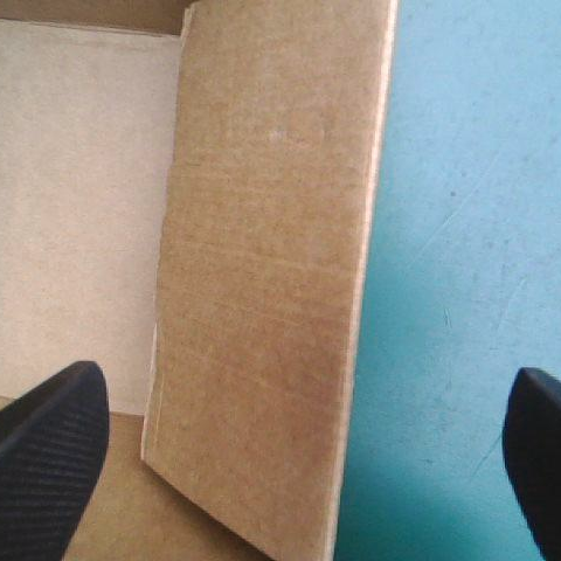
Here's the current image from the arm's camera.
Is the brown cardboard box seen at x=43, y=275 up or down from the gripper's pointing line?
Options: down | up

down

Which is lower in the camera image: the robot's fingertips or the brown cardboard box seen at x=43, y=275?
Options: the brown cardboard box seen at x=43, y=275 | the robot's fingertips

the robot's fingertips

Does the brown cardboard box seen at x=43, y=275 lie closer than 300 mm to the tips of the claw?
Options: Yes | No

Yes

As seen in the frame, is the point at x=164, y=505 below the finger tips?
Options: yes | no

yes

